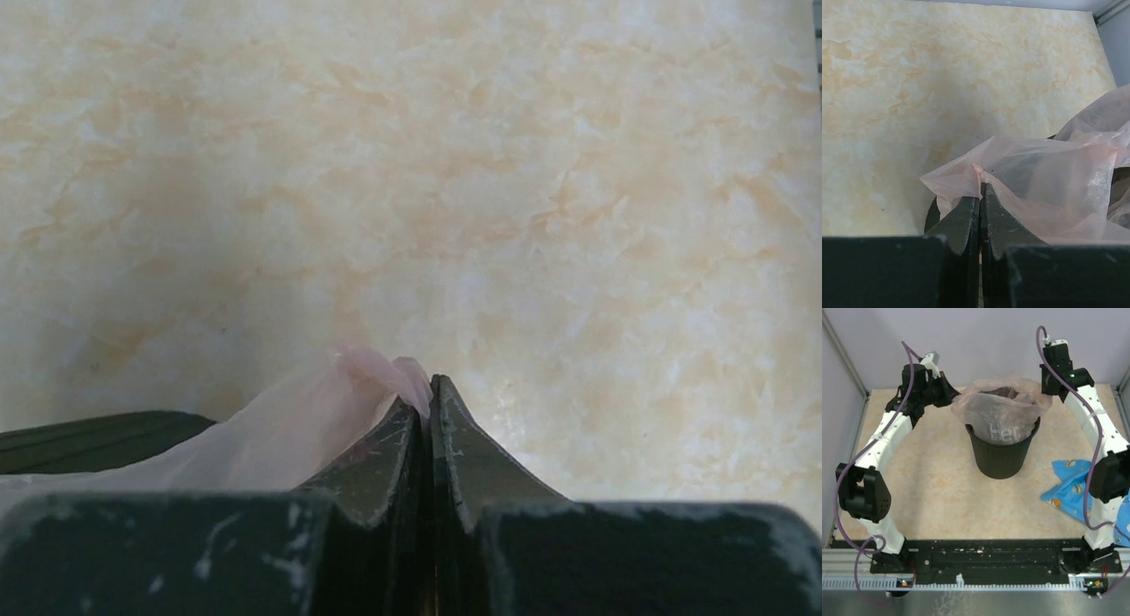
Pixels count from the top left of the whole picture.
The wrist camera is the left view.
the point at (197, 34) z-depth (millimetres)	399
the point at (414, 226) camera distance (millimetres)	402
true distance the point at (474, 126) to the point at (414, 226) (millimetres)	88
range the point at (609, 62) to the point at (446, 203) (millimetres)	170
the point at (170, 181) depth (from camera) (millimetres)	393
